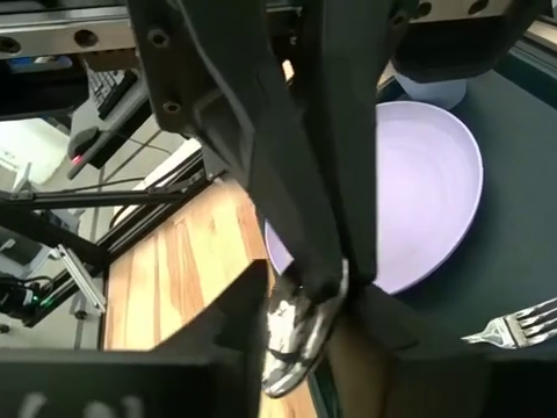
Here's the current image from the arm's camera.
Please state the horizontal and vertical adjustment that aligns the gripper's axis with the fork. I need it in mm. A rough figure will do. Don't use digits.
Right one hundred ninety-four millimetres, down one hundred thirty-one millimetres

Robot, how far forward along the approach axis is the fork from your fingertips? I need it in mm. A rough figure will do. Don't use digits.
One hundred forty-four millimetres

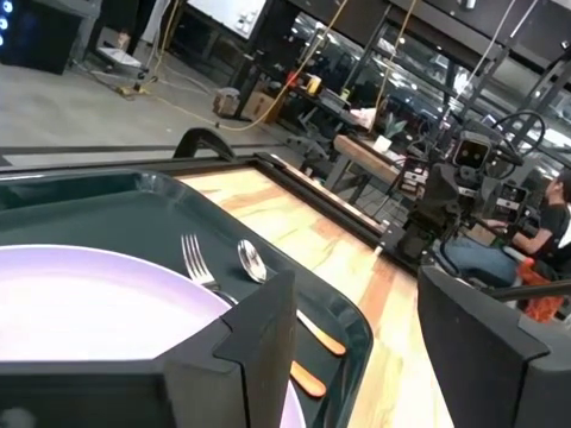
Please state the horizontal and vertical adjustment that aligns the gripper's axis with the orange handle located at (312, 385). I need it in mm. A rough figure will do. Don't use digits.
Left eighteen millimetres, down one hundred ninety-nine millimetres

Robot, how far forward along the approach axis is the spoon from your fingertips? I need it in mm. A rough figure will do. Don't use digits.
Three hundred six millimetres

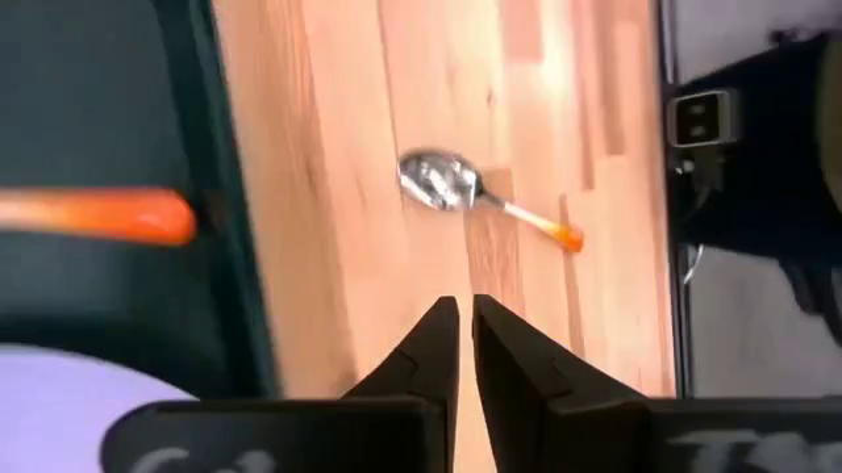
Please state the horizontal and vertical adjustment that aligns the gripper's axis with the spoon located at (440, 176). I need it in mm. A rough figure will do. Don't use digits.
Left one millimetre, up one millimetre

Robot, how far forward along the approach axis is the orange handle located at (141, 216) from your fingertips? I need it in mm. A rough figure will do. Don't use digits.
Ninety-one millimetres

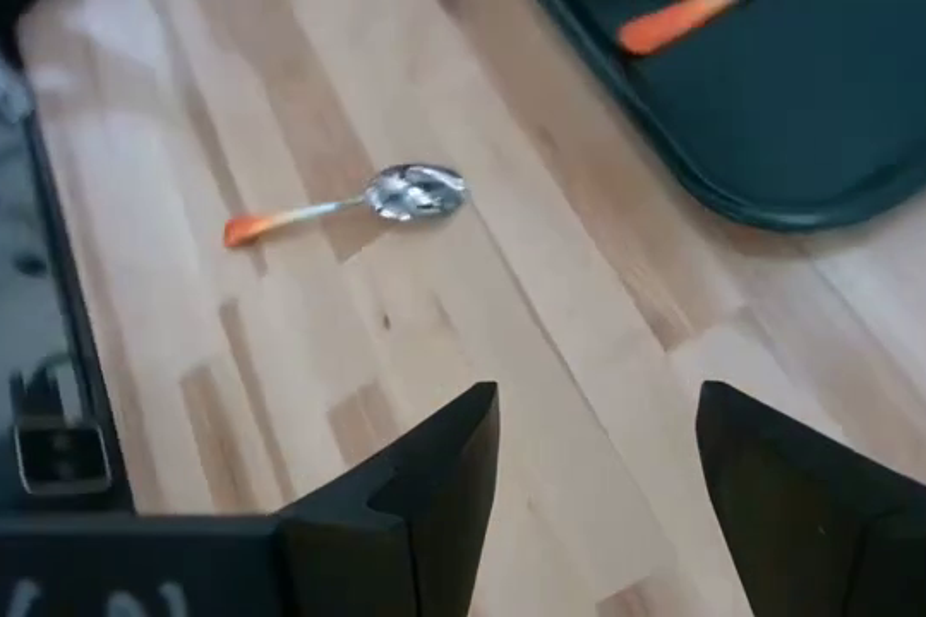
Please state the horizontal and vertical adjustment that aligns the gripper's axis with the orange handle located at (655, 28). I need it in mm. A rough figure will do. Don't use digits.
Right forty-eight millimetres, up ninety-six millimetres

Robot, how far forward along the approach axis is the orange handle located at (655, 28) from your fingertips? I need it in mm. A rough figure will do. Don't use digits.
Two hundred forty millimetres

